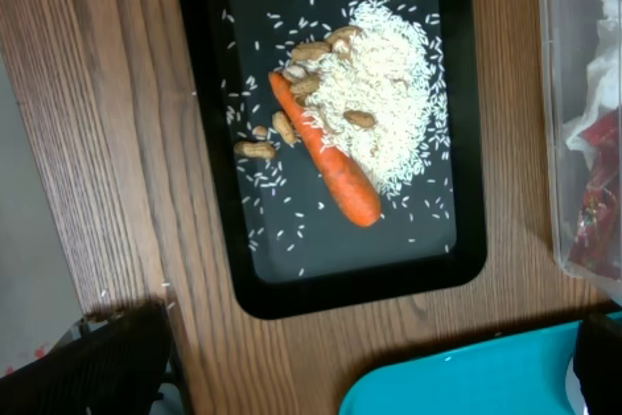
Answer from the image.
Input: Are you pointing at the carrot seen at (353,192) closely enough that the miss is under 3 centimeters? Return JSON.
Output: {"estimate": false}
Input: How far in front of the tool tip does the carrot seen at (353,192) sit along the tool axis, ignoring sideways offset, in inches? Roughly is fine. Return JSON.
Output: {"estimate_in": 8}
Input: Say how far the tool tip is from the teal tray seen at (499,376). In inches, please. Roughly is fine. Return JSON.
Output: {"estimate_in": 14}
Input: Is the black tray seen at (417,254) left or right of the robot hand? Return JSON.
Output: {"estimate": "right"}
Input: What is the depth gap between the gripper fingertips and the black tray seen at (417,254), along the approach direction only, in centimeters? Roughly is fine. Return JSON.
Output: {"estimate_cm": 22}
